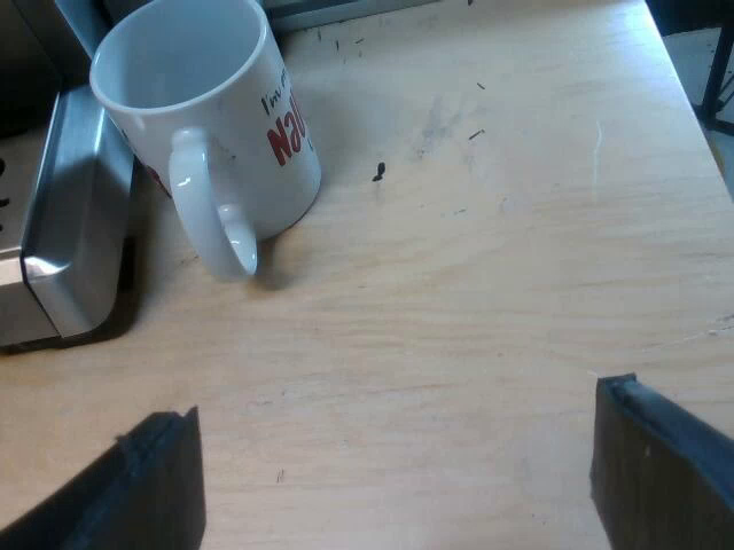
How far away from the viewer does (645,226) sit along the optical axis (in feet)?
1.063

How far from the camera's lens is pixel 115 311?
0.356 m

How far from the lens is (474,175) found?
14.15 inches

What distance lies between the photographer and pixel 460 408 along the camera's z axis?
293 mm

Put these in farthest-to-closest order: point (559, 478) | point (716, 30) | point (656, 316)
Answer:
1. point (716, 30)
2. point (656, 316)
3. point (559, 478)

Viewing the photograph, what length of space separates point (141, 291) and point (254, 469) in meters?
0.120

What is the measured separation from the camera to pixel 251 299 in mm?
344

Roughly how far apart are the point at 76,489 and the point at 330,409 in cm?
22.6

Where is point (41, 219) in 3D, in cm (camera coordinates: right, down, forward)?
(-15.3, -3.1, 32.2)

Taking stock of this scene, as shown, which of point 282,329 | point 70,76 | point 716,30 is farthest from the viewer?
point 716,30

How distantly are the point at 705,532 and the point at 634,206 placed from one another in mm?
273

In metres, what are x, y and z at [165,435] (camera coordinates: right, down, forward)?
(-0.028, 0.020, 0.094)

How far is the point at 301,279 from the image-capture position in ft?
1.131

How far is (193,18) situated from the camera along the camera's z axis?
0.333 metres

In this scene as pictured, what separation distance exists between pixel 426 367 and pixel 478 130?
0.467 ft

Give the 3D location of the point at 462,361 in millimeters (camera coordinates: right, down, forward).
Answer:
(37, 32, 304)

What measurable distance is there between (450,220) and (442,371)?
0.271ft

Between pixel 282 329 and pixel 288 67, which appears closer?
pixel 282 329

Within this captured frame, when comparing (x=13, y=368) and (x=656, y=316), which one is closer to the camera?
(x=656, y=316)

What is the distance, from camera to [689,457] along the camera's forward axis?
0.268ft

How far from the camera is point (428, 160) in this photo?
371mm

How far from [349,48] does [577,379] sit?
0.255 metres

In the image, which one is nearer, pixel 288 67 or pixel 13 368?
pixel 13 368
